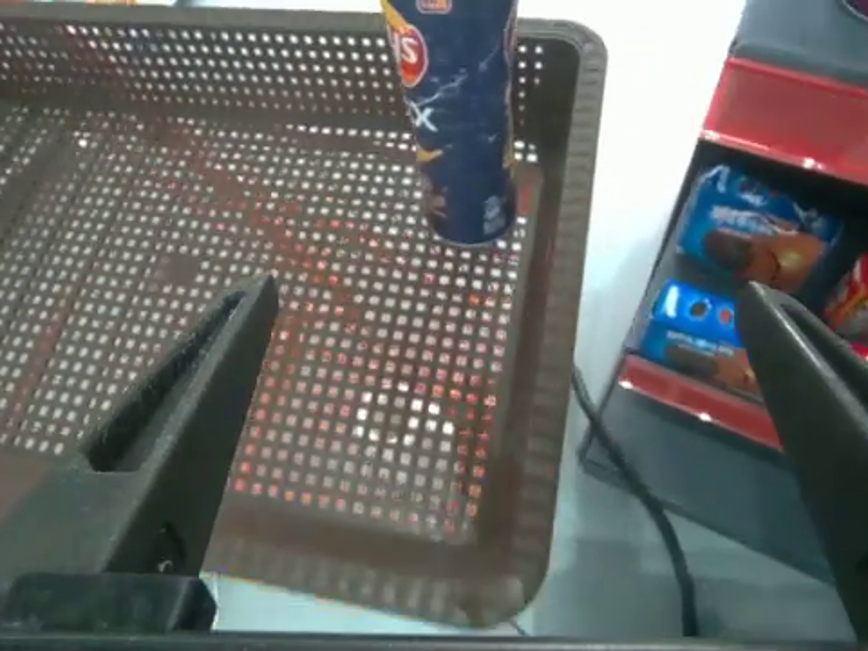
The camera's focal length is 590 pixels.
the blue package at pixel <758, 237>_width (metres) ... 0.101
